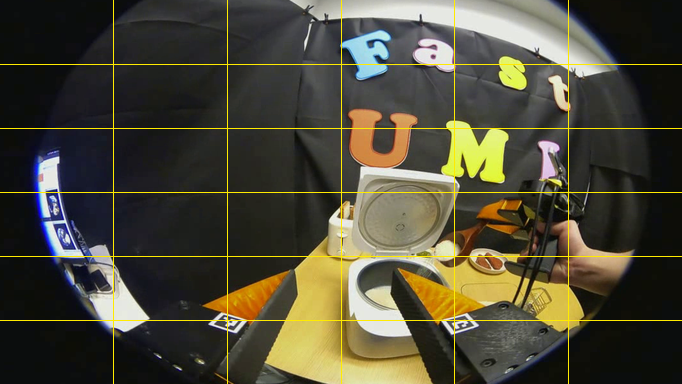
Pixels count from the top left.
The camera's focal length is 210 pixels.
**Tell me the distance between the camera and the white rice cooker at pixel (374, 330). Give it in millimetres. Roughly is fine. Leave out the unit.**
230

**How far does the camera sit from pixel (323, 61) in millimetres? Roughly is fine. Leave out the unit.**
832

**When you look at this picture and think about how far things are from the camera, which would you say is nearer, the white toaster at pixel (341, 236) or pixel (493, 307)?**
pixel (493, 307)

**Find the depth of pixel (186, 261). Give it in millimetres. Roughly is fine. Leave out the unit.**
585

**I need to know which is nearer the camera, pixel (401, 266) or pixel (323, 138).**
pixel (401, 266)

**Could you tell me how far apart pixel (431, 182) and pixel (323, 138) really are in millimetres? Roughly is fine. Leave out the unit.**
652

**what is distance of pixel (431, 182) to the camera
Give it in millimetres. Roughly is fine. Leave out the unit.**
386

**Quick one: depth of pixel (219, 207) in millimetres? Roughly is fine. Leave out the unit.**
690

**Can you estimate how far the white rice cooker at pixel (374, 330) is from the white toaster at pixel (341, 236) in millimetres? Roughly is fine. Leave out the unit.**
450

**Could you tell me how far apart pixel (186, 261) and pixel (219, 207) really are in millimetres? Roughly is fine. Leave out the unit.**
297

